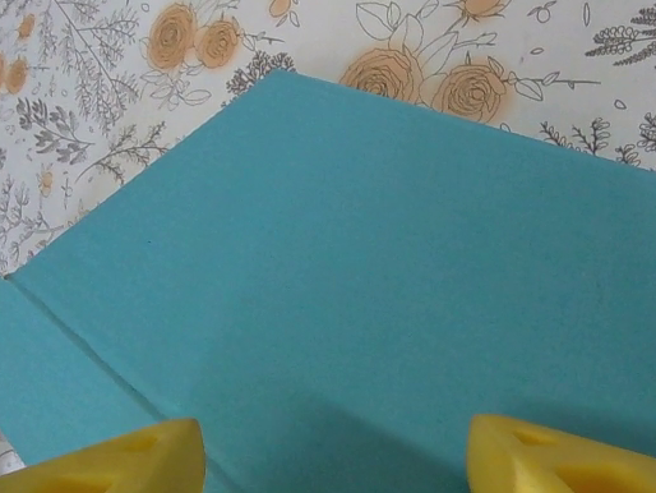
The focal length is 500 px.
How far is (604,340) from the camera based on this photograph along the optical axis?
10.6 centimetres

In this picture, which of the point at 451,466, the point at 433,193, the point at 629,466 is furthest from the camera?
the point at 433,193

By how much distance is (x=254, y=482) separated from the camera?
10.4 centimetres

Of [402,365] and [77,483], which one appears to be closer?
[77,483]

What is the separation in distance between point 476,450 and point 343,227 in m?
0.072

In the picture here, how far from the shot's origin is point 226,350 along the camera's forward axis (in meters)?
0.125

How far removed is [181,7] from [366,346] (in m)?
0.255

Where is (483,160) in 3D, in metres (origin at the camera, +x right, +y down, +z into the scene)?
(0.047, -0.026, 0.150)

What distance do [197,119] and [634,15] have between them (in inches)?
8.06

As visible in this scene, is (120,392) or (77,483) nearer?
(77,483)

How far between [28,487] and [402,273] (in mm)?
89

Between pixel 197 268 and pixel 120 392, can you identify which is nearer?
pixel 120 392

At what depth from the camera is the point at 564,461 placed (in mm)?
71

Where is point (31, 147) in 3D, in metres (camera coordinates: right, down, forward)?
(-0.217, -0.072, 0.362)

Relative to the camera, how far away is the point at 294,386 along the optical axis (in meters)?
0.115

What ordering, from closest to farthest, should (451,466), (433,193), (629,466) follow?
(629,466)
(451,466)
(433,193)

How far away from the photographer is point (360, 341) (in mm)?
118

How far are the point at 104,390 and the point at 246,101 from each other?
0.122m

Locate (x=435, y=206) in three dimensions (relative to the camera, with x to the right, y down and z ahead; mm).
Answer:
(30, -11, 140)

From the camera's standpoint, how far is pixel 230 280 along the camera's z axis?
0.456 ft

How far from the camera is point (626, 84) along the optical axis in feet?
0.545

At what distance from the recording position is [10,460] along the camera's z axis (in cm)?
33.4

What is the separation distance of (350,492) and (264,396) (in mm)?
29
